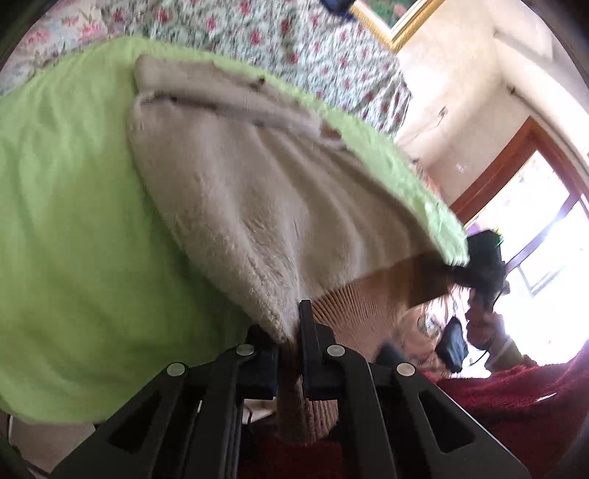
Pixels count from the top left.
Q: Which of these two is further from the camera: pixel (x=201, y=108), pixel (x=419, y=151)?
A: pixel (x=419, y=151)
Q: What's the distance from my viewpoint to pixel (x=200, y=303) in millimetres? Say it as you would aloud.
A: one hundred twenty-six millimetres
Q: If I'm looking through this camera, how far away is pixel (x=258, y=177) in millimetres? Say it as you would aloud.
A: two hundred fourteen millimetres
